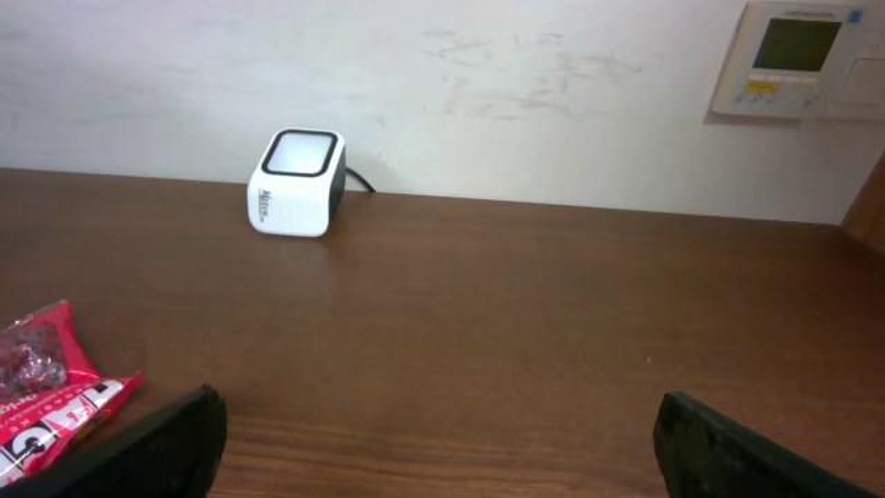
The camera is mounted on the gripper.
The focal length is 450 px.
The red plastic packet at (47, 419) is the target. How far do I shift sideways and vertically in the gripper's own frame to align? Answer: Left: 21.6 centimetres, down: 11.7 centimetres
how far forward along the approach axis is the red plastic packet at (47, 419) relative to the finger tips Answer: Roughly 11.0 centimetres
